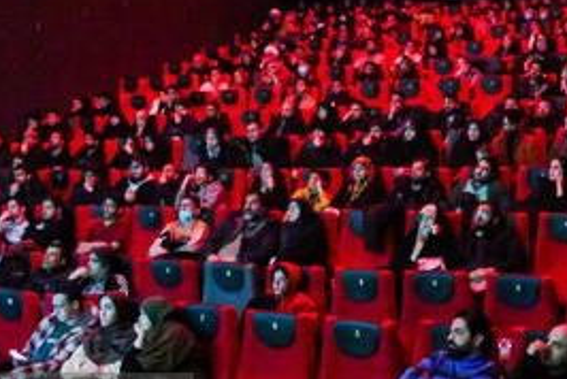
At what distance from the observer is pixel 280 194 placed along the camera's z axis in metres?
6.72

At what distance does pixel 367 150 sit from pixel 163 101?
11.1 feet

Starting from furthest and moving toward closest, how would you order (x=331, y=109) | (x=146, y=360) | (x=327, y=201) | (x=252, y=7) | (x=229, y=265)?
1. (x=252, y=7)
2. (x=331, y=109)
3. (x=327, y=201)
4. (x=229, y=265)
5. (x=146, y=360)

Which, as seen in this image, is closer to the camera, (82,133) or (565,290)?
(565,290)

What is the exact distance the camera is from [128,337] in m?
4.56

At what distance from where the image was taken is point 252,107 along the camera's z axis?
384 inches

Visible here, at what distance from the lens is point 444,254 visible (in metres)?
5.40

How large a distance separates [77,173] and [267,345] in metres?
4.35

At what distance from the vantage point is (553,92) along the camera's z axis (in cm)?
793

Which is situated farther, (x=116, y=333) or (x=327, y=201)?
(x=327, y=201)

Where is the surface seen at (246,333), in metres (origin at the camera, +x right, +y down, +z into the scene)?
(-0.15, 0.59, 4.39)

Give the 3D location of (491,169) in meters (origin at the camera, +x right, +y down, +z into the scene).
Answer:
(1.17, -0.11, 5.85)

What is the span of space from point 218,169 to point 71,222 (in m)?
1.06

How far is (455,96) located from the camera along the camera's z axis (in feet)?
26.9

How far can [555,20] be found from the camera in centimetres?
1086

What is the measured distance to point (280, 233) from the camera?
6.00 metres

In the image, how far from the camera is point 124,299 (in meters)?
4.69

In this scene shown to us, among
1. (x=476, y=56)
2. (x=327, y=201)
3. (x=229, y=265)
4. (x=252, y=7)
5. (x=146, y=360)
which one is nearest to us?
(x=146, y=360)

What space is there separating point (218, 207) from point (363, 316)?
7.25 ft

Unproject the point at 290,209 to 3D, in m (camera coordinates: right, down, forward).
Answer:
(0.05, 0.11, 6.01)

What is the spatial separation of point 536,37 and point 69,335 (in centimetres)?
554

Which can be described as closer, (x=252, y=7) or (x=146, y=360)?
(x=146, y=360)

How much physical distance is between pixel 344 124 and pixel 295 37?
4.89m
